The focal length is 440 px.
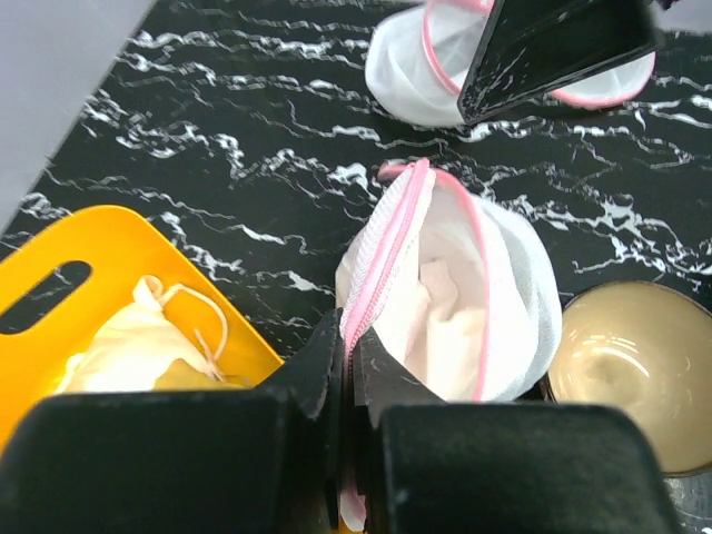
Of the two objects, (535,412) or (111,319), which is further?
(111,319)

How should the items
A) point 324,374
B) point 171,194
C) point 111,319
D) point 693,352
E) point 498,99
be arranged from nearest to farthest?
point 324,374 < point 498,99 < point 693,352 < point 111,319 < point 171,194

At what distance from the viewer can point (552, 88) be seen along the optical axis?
17.8cm

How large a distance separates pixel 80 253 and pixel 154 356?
10.3cm

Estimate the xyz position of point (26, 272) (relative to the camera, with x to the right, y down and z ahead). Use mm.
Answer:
(-252, 1, 325)

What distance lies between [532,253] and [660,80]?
0.33m

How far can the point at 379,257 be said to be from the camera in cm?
13.3

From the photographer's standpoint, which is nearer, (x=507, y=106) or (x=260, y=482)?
(x=260, y=482)

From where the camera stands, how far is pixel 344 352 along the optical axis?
10.8 centimetres

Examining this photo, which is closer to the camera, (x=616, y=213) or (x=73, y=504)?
(x=73, y=504)

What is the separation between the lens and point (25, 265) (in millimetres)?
322

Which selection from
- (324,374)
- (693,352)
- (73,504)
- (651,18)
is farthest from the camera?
(693,352)

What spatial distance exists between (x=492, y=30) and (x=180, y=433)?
0.624 ft

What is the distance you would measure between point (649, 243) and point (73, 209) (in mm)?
581

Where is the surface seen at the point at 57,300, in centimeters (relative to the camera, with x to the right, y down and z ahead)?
(-30.1, 3.0, 43.1)

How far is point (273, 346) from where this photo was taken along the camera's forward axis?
0.39 meters

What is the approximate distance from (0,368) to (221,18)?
47.6cm

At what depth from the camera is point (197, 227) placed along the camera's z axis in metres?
0.44

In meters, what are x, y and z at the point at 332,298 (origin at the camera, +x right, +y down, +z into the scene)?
(-0.023, 0.025, 0.398)

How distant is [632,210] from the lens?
0.40m

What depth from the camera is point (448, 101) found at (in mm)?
407

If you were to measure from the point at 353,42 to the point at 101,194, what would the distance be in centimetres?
33.9

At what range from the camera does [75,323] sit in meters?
0.38
